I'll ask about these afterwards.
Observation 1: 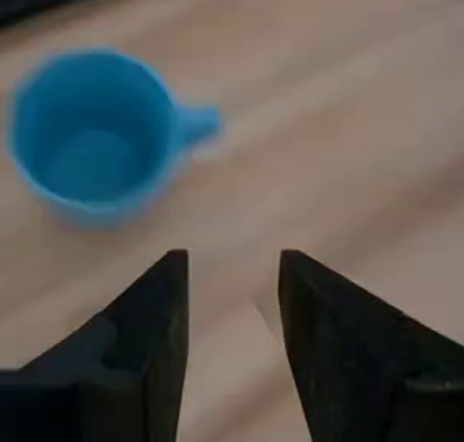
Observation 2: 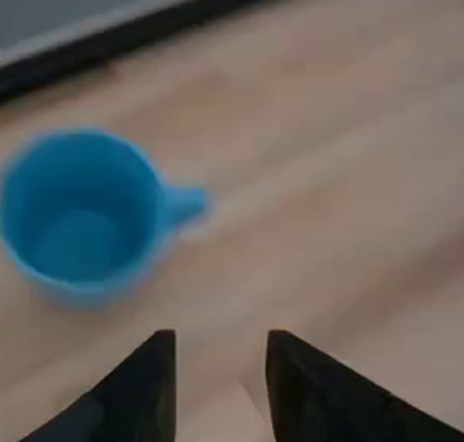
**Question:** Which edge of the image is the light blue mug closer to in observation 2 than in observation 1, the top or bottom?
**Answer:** bottom

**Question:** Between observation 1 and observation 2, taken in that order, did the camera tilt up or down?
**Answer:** up

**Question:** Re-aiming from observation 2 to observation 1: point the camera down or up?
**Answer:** down

